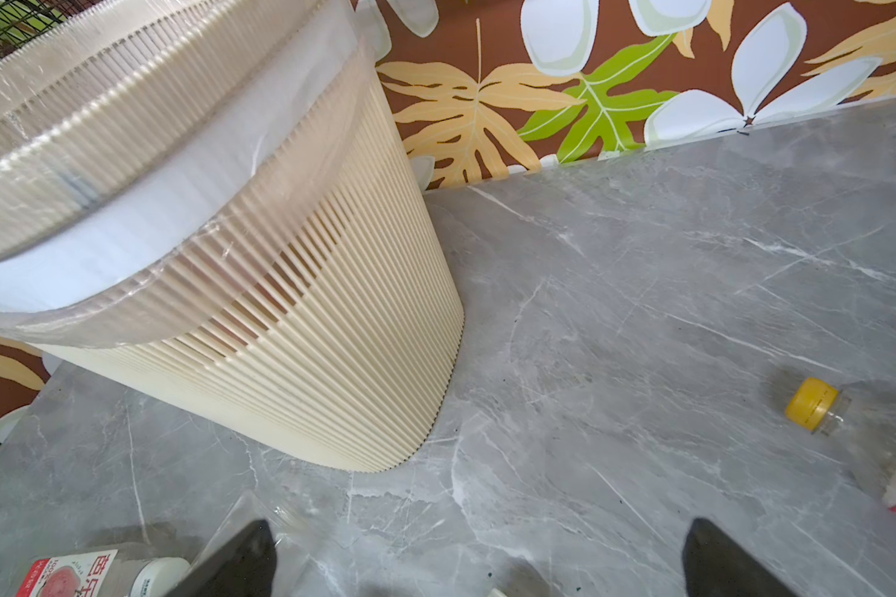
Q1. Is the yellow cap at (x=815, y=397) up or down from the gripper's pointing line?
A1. down

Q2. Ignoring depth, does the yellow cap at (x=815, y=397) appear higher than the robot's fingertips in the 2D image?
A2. yes

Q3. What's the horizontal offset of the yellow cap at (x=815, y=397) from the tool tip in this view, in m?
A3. right: 0.212 meters

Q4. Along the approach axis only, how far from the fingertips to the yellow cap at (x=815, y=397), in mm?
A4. about 144 millimeters

